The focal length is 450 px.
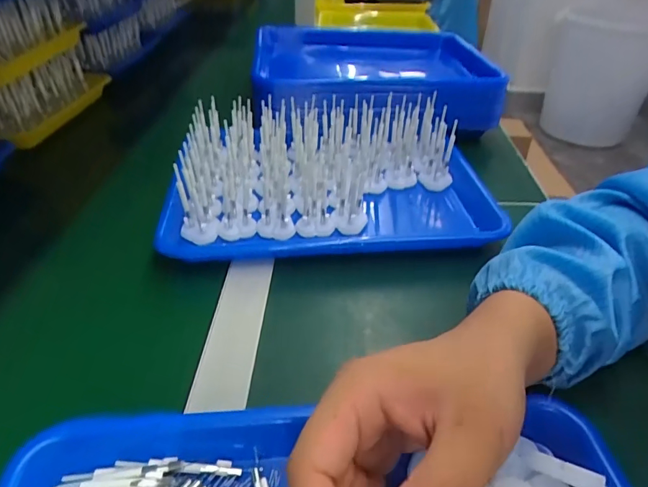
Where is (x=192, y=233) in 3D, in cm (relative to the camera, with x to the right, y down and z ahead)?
(-12.6, -0.9, 43.1)

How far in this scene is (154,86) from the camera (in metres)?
0.941

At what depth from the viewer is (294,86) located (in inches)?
21.36

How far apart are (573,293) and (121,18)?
2.859 feet

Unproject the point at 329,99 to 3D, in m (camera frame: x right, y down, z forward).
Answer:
(0.006, -0.173, 0.542)

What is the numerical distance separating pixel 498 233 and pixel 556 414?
0.594 feet

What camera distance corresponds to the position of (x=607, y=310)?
0.271 meters

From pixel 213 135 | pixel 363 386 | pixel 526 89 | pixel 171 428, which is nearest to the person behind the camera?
pixel 363 386

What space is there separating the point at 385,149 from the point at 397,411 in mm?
409

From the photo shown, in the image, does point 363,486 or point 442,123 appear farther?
point 442,123

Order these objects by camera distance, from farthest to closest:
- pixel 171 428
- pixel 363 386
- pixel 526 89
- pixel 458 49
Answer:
pixel 526 89 → pixel 458 49 → pixel 171 428 → pixel 363 386

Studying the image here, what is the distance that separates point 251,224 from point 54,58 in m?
0.462

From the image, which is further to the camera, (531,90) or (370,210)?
(531,90)

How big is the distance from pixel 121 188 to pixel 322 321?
0.661 metres

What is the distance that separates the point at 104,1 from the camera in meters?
0.776

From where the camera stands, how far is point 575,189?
224.5cm

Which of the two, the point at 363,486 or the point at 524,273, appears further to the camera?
the point at 524,273

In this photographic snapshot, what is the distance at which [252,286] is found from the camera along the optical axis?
391 mm

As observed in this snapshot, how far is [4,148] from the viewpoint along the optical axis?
1.785 feet

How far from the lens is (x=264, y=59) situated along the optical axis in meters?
0.770

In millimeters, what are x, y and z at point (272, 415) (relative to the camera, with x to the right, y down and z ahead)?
(-31, 102, 268)

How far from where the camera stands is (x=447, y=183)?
1.733 ft

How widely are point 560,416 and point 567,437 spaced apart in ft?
0.039
